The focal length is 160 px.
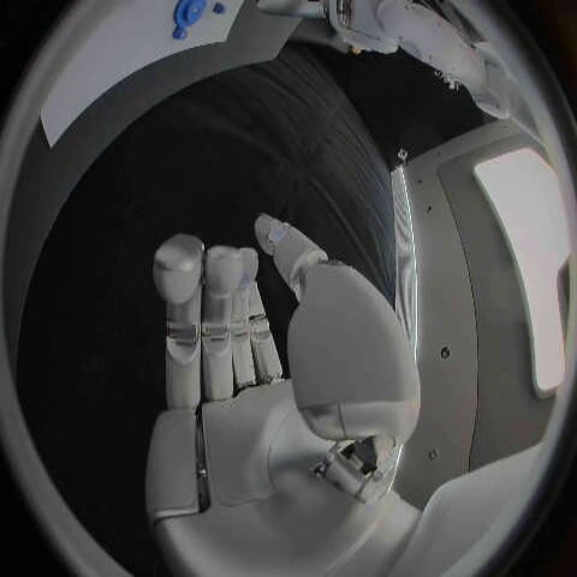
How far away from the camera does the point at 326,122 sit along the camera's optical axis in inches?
42.24

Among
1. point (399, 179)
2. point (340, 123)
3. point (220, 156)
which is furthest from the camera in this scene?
point (399, 179)

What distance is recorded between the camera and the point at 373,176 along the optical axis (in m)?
1.43

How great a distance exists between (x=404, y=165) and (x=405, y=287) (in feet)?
5.96

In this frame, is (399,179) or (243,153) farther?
(399,179)

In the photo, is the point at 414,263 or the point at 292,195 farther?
the point at 414,263

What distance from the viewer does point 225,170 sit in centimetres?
55.4

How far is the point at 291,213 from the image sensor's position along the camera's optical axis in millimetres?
731

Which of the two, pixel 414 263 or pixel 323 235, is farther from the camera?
pixel 414 263

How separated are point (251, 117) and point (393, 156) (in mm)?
2515

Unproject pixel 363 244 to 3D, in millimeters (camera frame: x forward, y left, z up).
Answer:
(1070, -575, 254)

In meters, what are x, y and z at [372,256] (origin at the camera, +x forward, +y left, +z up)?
(1.121, -0.673, 0.195)

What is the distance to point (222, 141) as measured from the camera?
55.3 centimetres

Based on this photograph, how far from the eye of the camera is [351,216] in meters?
1.03

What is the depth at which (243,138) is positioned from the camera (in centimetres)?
61.5

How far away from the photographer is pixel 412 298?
1289 millimetres

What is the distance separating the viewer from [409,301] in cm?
127.2

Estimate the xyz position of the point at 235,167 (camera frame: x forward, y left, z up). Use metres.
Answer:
(0.581, 0.204, 0.401)

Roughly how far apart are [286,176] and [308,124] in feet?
1.77

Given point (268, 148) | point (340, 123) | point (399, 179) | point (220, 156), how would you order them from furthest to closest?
point (399, 179) → point (340, 123) → point (268, 148) → point (220, 156)

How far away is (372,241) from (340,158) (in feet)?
1.94

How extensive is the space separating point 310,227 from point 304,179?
23.7 centimetres

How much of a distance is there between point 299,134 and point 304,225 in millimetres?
545
